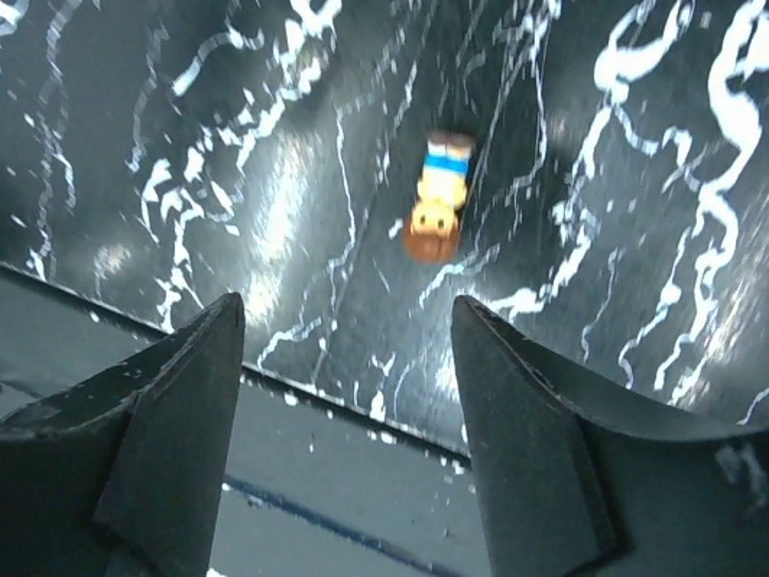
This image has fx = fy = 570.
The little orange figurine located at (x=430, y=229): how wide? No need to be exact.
about 2 cm
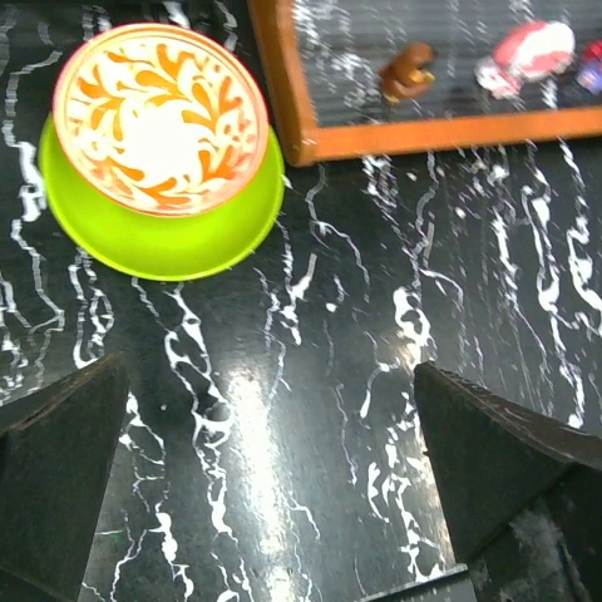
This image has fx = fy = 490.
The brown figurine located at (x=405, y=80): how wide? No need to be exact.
about 4 cm
